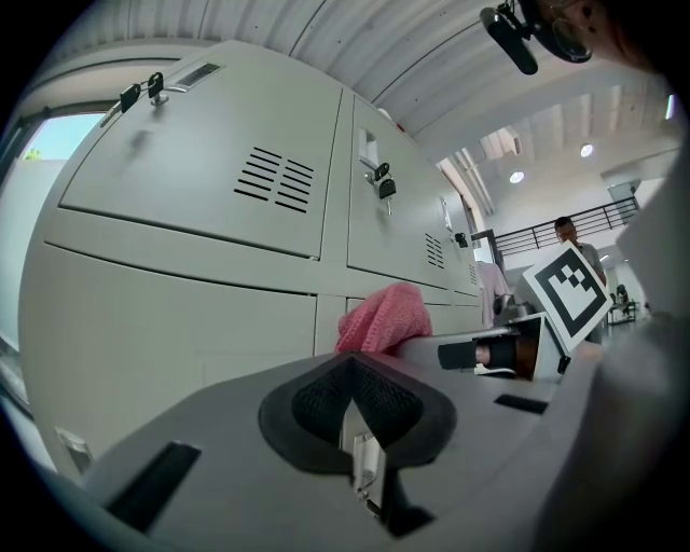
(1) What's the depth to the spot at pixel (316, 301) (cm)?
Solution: 13.7 centimetres.
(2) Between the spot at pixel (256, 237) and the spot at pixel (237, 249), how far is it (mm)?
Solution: Just about 17 millimetres.
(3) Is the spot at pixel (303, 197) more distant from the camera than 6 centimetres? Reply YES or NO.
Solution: YES
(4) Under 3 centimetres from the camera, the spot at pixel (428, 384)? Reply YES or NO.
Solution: NO
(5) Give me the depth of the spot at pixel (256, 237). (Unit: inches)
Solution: About 4.5 inches from the camera.
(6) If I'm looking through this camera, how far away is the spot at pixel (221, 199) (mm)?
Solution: Depth: 102 millimetres.
